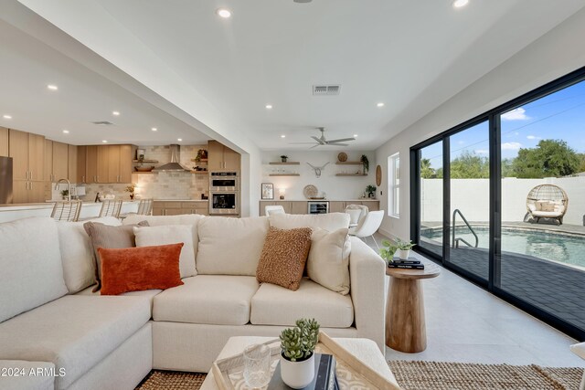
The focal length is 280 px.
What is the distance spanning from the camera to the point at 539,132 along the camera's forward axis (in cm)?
266

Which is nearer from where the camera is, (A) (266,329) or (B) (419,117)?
(A) (266,329)

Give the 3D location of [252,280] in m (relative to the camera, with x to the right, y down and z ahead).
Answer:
(-0.30, 0.65, 2.13)

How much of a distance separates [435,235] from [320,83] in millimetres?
3212

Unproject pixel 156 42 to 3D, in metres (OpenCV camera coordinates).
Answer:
(-1.27, -1.42, 2.62)

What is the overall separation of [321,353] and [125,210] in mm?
5481

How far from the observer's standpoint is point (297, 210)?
837 centimetres

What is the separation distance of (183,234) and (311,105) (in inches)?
119

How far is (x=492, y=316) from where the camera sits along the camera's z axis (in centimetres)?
259

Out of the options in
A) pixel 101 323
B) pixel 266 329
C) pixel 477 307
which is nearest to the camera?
pixel 101 323

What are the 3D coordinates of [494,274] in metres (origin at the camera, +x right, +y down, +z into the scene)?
(2.28, 0.90, 3.16)

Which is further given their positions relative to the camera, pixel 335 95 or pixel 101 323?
pixel 335 95

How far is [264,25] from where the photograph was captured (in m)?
2.36

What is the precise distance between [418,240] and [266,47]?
182 inches

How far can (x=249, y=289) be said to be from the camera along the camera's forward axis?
1.94m

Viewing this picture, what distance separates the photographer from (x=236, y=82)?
11.5ft

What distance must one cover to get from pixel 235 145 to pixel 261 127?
0.68m

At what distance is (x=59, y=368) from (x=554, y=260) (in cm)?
361

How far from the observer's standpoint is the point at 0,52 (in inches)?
109

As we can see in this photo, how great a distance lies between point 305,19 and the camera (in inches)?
90.5

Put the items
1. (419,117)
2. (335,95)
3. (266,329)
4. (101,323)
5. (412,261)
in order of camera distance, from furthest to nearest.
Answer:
(419,117), (335,95), (412,261), (266,329), (101,323)

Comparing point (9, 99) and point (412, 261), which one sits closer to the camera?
point (412, 261)

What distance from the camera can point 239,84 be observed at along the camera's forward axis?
3.57 m
